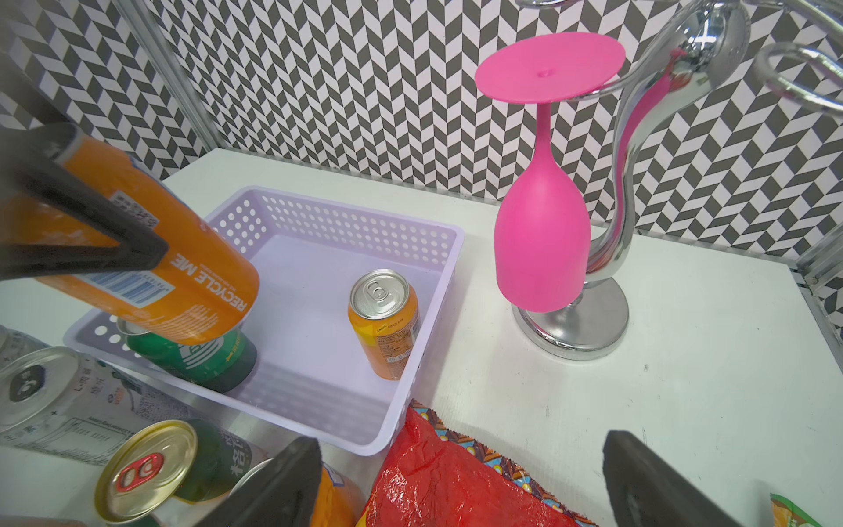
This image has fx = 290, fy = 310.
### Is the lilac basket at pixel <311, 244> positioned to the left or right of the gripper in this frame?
left

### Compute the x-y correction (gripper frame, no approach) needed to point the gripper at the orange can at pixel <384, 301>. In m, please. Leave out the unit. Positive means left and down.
0.055, 0.055

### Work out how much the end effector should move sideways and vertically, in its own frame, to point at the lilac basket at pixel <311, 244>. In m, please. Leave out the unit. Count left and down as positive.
0.201, 0.077

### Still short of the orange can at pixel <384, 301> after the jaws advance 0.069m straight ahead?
yes

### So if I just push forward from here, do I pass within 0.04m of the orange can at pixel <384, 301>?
no

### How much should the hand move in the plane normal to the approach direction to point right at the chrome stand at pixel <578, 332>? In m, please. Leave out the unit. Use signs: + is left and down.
-0.158, 0.126

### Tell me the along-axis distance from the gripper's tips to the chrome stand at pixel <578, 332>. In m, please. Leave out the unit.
0.223

